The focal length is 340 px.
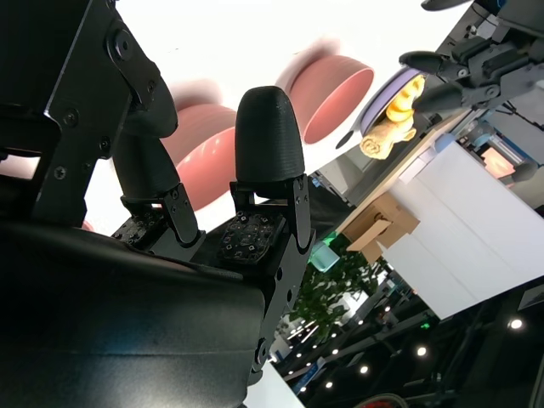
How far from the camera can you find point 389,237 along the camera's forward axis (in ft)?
7.420

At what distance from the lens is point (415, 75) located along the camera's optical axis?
64.6 centimetres

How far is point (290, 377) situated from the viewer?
469.3 centimetres

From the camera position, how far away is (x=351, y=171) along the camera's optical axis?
83.37 inches

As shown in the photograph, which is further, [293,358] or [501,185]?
[293,358]

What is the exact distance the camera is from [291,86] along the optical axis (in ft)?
1.451

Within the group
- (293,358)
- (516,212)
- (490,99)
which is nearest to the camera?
(490,99)

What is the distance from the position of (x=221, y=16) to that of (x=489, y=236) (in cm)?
218.2

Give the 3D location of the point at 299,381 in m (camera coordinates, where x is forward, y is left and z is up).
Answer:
(4.662, -0.353, -2.447)

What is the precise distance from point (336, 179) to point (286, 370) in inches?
141.10

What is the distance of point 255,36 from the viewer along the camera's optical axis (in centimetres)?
31.2

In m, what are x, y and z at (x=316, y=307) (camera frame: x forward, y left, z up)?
(4.017, -0.506, -1.210)

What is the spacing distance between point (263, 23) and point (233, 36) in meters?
0.034

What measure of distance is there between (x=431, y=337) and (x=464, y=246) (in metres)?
2.411

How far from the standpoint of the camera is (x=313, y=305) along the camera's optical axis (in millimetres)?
4009

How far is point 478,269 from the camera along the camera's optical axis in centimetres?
206.2

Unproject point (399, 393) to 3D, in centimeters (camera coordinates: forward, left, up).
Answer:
(354.5, -133.2, -199.7)

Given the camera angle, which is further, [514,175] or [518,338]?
[518,338]

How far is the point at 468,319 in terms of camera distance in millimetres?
3788

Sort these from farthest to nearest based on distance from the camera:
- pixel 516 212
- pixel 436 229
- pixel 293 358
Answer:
pixel 293 358 > pixel 436 229 > pixel 516 212

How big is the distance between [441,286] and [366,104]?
1985 mm

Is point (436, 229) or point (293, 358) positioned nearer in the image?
point (436, 229)

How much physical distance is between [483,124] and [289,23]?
2.665 metres
